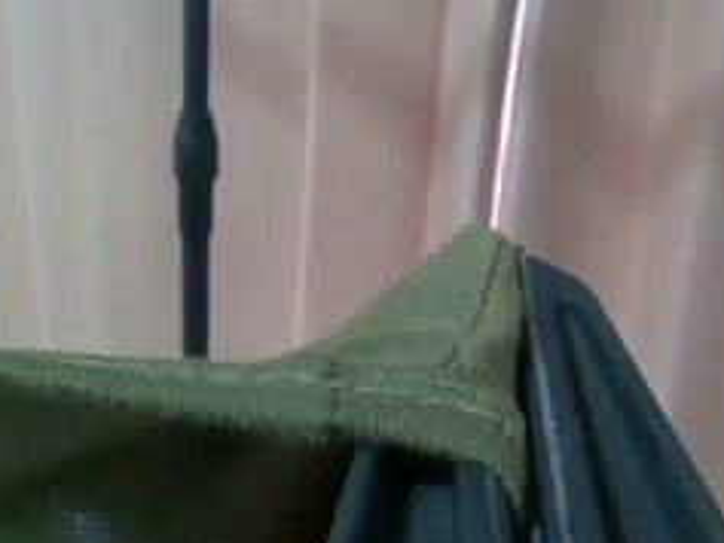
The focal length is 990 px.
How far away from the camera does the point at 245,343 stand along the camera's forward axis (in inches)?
44.14

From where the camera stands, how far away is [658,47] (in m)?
0.766

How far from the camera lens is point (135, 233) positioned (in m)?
1.161

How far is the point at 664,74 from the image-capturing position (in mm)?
769

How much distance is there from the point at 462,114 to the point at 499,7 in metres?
0.097

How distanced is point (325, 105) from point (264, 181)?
0.139 meters

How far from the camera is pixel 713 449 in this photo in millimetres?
826

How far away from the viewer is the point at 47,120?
1.187 meters

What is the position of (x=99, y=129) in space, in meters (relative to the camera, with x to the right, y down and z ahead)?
(-0.288, -0.155, 1.133)

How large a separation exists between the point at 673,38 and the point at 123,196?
0.648 metres

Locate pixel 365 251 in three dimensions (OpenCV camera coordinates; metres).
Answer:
(0.006, -0.017, 0.956)

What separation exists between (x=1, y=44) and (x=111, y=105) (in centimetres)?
18.9

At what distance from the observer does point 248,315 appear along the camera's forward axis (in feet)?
3.630

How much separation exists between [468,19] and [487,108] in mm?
75

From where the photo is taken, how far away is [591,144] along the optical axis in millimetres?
799

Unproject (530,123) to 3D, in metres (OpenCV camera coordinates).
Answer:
(0.141, -0.121, 0.821)

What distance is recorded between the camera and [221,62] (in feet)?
3.290

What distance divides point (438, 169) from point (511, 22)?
0.487 feet
